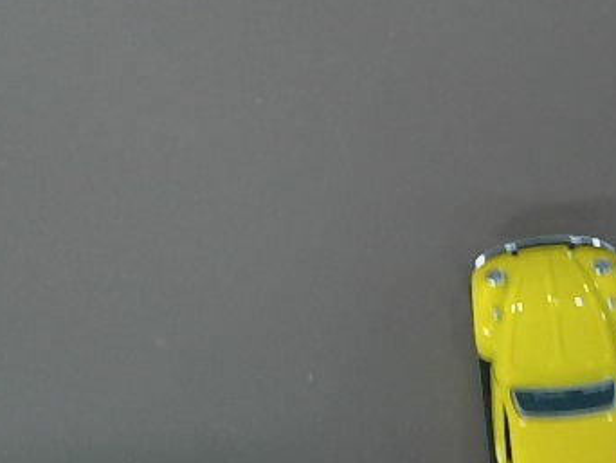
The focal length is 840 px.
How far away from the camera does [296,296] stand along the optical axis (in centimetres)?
27.9

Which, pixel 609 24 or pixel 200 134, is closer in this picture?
pixel 609 24

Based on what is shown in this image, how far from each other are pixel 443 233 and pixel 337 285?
0.128 ft

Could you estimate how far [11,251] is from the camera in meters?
0.29

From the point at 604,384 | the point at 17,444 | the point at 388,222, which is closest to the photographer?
the point at 604,384

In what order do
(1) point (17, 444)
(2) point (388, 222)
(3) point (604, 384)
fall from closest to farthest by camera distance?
(3) point (604, 384) < (2) point (388, 222) < (1) point (17, 444)

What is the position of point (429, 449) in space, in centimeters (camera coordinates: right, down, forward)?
(4.1, 7.3, 28.3)

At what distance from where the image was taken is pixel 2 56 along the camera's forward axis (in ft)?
0.91

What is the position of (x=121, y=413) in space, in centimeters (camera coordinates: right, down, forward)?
(-6.3, 6.2, 29.6)

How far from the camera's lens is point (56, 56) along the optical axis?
0.28 meters

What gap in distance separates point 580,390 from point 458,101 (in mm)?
95

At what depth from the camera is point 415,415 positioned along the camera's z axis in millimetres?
281

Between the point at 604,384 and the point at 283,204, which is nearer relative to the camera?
the point at 604,384

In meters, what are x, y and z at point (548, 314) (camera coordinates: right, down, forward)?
(0.071, 0.024, 0.242)

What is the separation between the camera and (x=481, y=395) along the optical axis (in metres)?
0.28

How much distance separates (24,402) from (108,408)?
3.0 centimetres

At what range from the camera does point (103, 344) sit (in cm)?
29.2

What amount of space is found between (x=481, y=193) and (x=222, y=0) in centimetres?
10.2

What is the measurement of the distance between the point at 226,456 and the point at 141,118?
11.8cm

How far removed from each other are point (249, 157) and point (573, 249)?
0.11 metres

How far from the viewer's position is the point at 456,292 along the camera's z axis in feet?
0.89

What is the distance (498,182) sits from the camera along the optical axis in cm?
26.2

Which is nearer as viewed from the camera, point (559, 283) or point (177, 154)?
point (559, 283)
